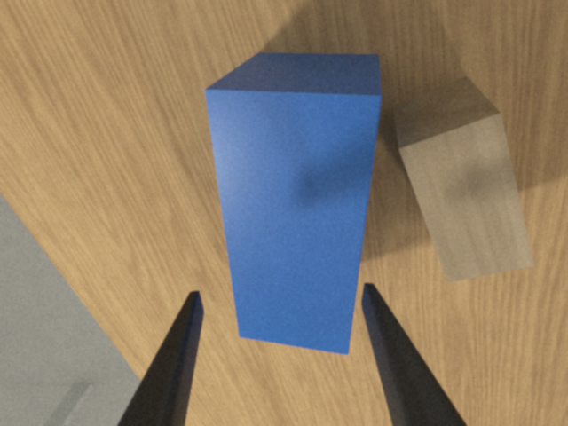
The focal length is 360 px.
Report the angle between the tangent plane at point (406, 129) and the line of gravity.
0°
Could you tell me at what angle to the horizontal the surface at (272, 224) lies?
0°
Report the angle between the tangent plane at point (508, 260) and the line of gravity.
90°
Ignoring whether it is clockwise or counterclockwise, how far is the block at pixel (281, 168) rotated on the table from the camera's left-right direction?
89°
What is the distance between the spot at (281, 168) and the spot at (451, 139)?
5.9 cm
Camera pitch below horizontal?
54°
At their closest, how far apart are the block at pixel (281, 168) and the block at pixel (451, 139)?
0.9 cm
